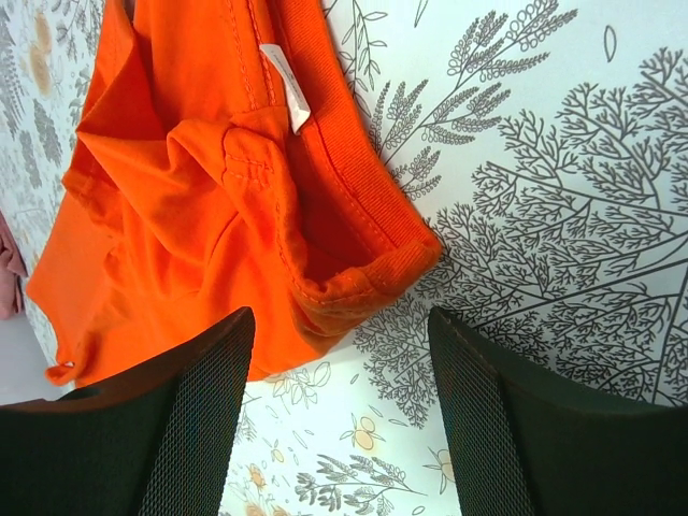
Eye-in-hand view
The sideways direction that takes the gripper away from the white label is right.
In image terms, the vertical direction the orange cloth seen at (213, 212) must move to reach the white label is up.
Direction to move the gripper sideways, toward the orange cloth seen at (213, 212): left.
